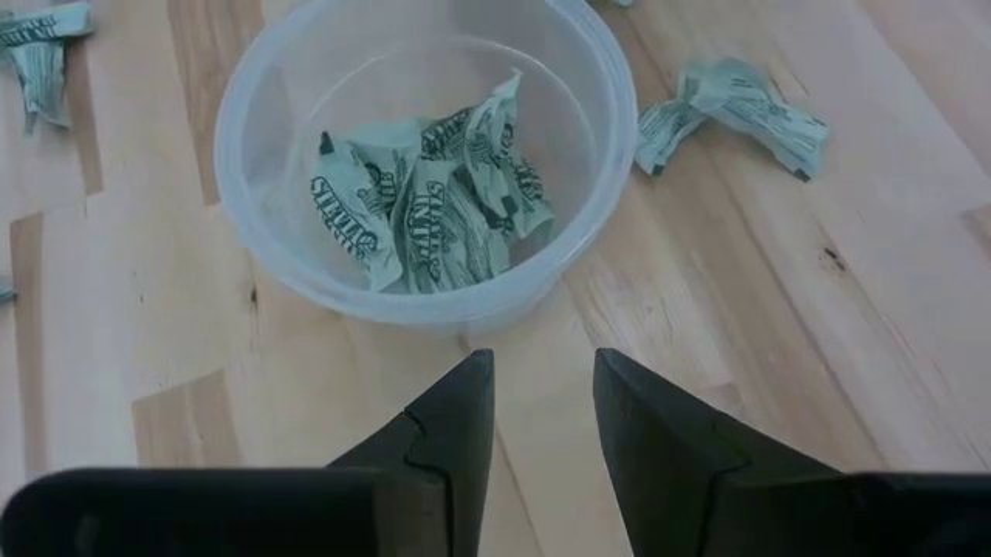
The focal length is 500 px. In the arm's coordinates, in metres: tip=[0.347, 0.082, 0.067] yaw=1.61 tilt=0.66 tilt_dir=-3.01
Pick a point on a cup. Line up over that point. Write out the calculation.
Cup: at (465, 307)
Where the gripper would land: (543, 396)
Error right in the picture ≈ -0.017 m
Error up in the picture ≈ 0.014 m
Picture right, in the arm's axes = (cos(yaw), sin(yaw)) = (cos(1.61), sin(1.61)) = (-0.039, 0.999)
Picture up, in the arm's axes = (-sin(yaw), cos(yaw)) = (-0.999, -0.039)
Move = error right * picture right + error up * picture up = -0.017 * (-0.039, 0.999) + 0.014 * (-0.999, -0.039) = (-0.013, -0.018) m
Target = tip + move = (0.347, 0.082) + (-0.013, -0.018) = (0.334, 0.064) m
Length of the move = sqrt((-0.013)^2 + (-0.018)^2) = 0.022 m
Lined up before the move (within 0.02 m)? 0.022 >= 0.02, so no
